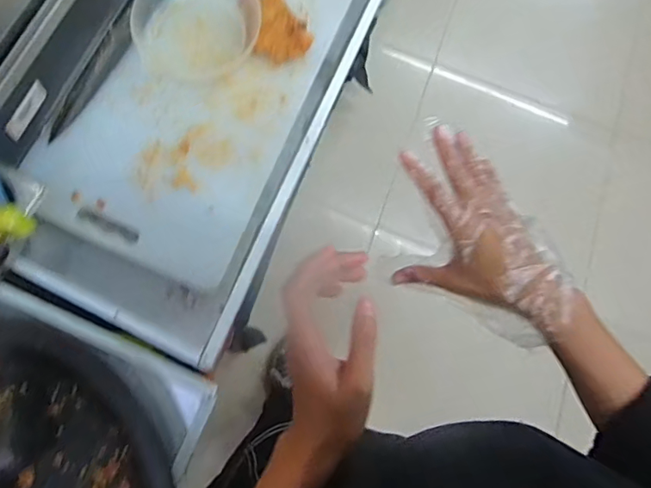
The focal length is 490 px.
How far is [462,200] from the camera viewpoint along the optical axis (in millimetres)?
451

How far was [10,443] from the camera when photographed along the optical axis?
0.389m

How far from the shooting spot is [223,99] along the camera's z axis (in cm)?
56.4

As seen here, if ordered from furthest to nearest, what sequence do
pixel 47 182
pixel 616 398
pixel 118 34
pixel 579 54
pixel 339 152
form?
pixel 579 54
pixel 339 152
pixel 118 34
pixel 47 182
pixel 616 398

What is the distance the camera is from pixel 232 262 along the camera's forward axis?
0.544 metres

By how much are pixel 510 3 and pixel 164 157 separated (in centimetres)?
194.4

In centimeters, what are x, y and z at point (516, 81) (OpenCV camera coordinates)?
(77.5, -69.3, 217.0)

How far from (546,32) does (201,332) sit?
79.64 inches

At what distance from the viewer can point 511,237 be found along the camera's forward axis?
1.421ft

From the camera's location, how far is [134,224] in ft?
1.745

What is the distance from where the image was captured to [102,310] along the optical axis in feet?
1.697

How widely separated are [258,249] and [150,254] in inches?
4.79

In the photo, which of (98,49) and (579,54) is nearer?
(98,49)

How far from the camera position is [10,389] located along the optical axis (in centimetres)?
40.0

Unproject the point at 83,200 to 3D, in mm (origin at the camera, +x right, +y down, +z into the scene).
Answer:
(-276, -49, 523)

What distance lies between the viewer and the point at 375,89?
60.15 inches

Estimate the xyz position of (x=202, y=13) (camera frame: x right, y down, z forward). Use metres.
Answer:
(-0.155, -0.290, 0.575)

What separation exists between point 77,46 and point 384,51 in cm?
112.5

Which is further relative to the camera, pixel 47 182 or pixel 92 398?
pixel 47 182

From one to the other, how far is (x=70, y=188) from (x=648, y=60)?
7.032ft

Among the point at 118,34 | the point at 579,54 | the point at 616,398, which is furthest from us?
the point at 579,54

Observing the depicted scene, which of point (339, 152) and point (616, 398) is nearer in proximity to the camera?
point (616, 398)

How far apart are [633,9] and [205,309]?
6.822 ft
